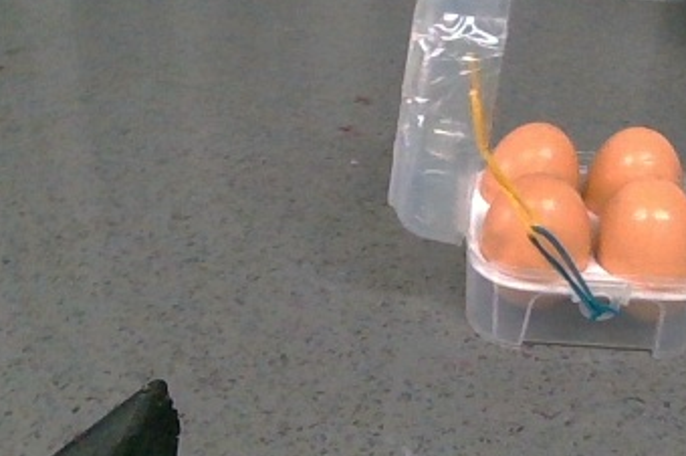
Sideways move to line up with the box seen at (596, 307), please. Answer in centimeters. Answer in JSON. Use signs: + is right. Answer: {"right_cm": 5}
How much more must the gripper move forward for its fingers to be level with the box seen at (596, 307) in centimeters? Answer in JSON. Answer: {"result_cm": 17}
